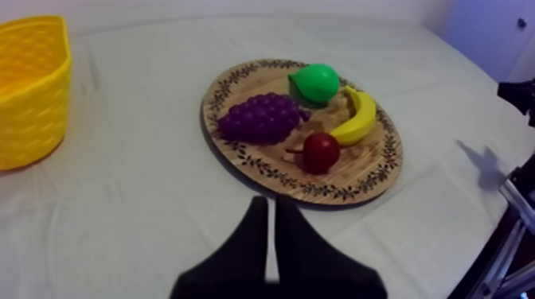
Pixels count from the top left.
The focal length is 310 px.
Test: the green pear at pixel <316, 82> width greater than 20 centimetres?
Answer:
No
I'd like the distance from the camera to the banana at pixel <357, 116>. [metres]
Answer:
0.469 metres
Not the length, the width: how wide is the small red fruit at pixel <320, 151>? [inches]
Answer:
1.9 inches
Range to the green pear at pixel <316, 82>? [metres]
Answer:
0.494 metres
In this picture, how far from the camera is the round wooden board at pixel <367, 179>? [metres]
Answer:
0.418 metres
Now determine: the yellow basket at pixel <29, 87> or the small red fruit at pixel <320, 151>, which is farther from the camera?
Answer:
The small red fruit
